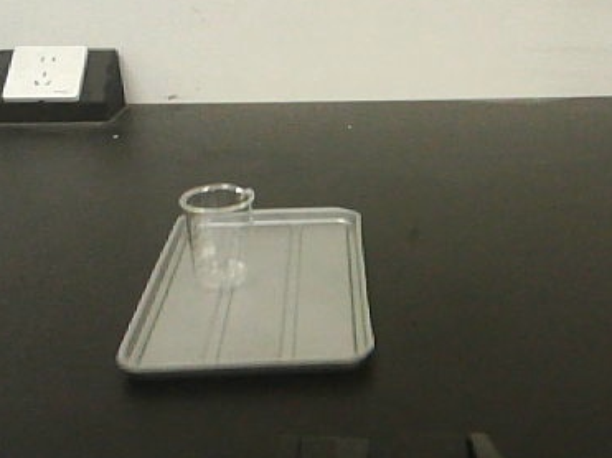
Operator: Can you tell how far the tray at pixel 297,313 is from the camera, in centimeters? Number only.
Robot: 52.6
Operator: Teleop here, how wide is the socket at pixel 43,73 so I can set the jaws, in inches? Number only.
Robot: 3.5
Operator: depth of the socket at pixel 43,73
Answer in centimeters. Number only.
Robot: 97.7
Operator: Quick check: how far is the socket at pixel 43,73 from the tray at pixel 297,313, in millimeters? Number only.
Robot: 628
